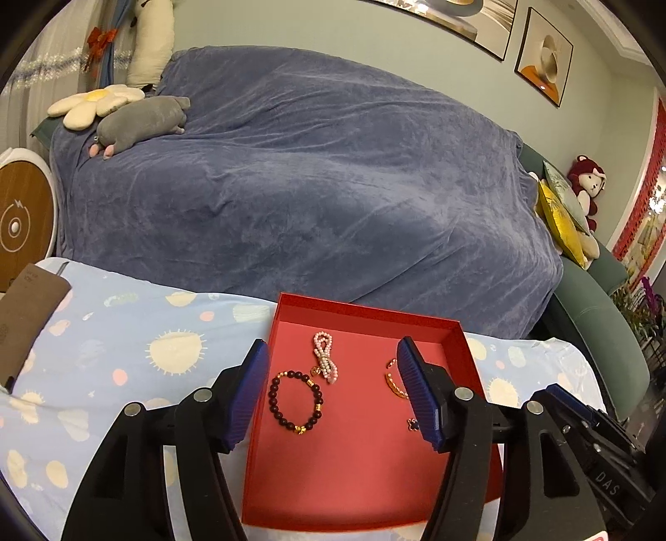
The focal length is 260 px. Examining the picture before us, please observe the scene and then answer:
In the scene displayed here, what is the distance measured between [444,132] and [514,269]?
714mm

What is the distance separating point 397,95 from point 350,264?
34.67 inches

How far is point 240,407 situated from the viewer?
7.7cm

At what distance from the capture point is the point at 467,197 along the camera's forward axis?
94.7cm

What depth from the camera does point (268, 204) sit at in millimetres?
663

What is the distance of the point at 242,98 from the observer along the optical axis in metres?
0.89

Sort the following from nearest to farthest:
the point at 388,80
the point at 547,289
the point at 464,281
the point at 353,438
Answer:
the point at 353,438, the point at 464,281, the point at 547,289, the point at 388,80

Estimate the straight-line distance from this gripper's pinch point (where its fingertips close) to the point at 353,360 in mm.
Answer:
181

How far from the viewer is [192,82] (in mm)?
853

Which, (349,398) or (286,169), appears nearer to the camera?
(349,398)

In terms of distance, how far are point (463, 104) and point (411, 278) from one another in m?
1.10

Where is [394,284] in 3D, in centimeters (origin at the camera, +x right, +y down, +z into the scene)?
(18.7, 1.3, 78.7)

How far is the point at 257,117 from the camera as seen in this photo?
2.875 ft

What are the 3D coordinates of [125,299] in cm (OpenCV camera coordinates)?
(-28.1, 2.6, 26.1)

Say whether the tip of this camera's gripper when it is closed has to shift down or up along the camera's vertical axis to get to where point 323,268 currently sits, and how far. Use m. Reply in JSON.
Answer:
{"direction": "up", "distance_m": 0.069}

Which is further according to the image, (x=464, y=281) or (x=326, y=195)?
(x=464, y=281)

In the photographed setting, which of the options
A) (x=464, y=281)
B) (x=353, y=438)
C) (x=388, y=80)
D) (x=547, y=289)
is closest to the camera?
(x=353, y=438)

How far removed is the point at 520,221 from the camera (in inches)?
37.62

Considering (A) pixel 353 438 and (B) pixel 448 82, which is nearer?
(A) pixel 353 438

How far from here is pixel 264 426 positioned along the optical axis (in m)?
0.21

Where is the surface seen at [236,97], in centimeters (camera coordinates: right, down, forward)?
(-44.8, -83.1, 89.8)

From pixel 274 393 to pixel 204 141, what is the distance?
0.95 metres

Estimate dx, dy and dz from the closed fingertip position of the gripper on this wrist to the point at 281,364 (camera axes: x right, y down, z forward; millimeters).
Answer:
(-59, 59, 140)

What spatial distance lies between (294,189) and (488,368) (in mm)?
622

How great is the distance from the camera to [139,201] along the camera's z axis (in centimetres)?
60.2

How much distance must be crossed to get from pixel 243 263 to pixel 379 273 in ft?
1.33

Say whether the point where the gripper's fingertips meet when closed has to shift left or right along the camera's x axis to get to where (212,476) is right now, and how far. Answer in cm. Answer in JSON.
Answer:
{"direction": "left", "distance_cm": 2.9}
